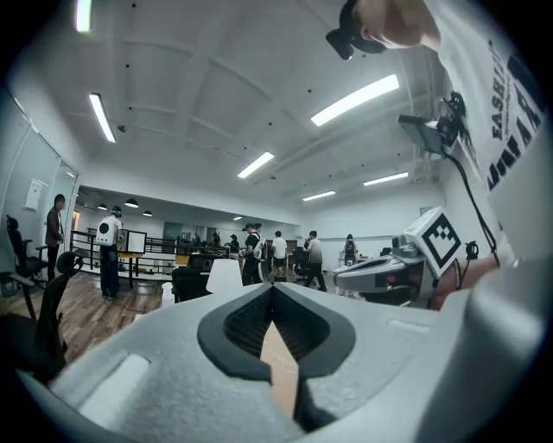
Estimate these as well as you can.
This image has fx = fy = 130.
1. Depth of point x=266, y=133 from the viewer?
Depth: 2.653 metres.
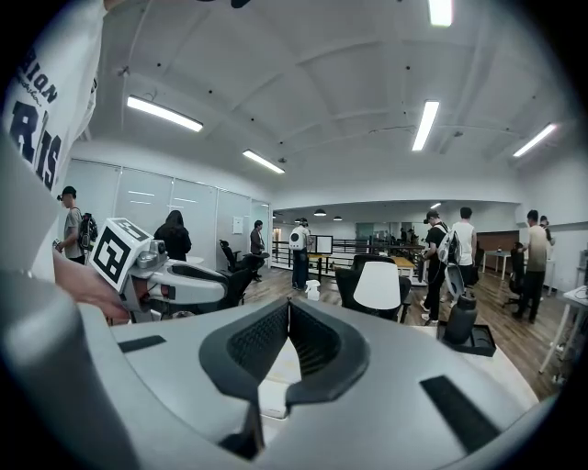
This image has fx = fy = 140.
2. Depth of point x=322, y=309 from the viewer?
Depth: 0.084 metres.
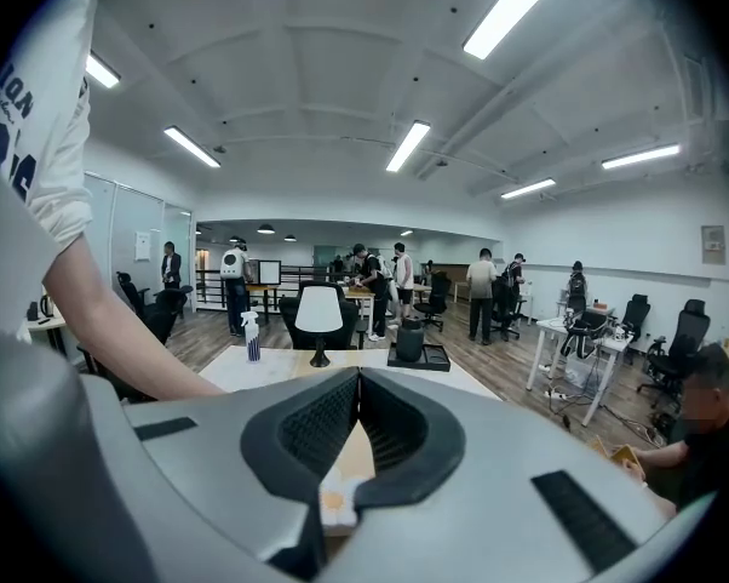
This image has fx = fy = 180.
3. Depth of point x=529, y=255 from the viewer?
Depth: 3.532 metres.
